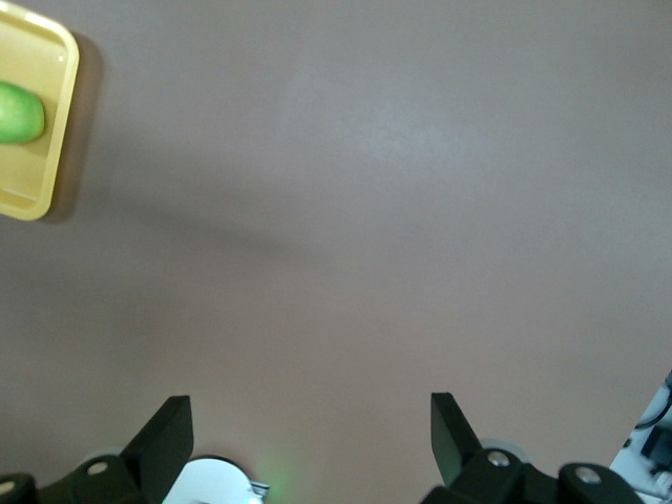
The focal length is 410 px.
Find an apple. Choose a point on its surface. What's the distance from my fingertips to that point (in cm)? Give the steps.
Where the fingertips would meet: at (311, 401), depth ~ 16.4 cm
Apple: at (20, 114), depth ~ 49.9 cm
Ahead = object depth - fingertip depth = 49.9 - 16.4 = 33.5 cm
Right of the fingertips ~ -38.3 cm
Down from the fingertips ~ -23.2 cm
Distance = sqrt(ahead**2 + right**2 + down**2) = sqrt(33.5**2 + (-38.3)**2 + (-23.2)**2) = 55.9 cm
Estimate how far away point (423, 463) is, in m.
0.728
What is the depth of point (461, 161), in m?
0.591
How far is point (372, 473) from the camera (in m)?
0.729
